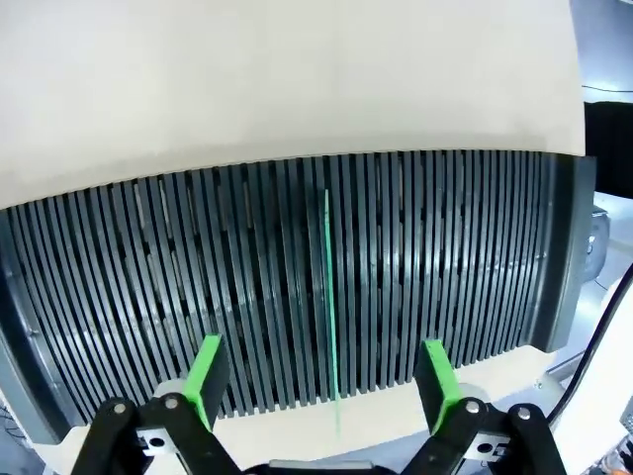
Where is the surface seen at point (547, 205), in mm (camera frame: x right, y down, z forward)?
(190, -33, 246)

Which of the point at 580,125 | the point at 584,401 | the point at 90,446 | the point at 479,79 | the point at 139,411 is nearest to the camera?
the point at 90,446

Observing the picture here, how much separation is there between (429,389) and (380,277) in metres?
0.12

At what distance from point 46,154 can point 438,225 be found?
26.9 cm

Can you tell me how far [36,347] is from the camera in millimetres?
185

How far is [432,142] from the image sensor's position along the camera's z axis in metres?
0.23

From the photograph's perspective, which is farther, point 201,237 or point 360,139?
point 360,139

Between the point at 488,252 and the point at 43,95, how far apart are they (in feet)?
1.10

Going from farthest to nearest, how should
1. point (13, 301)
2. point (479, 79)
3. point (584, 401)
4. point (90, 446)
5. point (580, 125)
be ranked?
point (584, 401), point (580, 125), point (479, 79), point (13, 301), point (90, 446)

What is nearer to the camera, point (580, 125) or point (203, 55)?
point (203, 55)

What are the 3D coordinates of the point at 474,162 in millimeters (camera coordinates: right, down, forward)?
(108, -57, 222)

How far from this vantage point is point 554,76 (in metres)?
0.24

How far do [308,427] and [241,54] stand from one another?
0.29 metres

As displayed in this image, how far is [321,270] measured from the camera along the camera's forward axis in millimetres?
220

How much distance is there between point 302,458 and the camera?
29.6 cm

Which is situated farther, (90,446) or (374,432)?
(374,432)

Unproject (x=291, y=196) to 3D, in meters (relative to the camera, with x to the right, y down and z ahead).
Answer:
(-0.015, -0.029, 0.204)

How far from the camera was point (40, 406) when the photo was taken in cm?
18.0

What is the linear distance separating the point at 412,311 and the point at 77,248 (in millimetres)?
230

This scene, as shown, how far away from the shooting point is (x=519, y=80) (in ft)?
0.77

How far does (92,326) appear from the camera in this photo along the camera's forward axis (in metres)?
0.20

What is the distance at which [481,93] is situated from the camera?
0.23 metres

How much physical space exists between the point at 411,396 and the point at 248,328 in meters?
0.18
